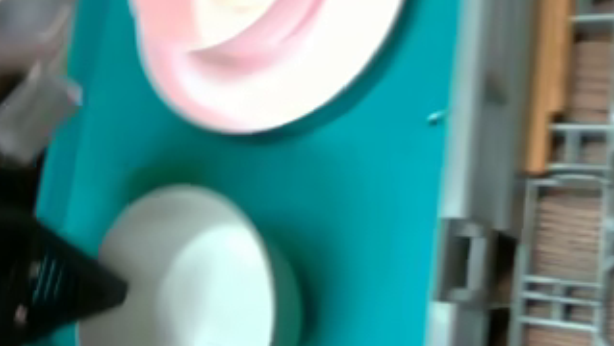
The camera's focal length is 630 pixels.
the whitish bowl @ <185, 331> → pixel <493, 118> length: 21 cm
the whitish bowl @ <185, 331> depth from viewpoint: 35 cm
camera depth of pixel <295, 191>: 36 cm
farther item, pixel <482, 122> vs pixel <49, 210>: pixel <49, 210>
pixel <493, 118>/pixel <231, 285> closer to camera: pixel <493, 118>
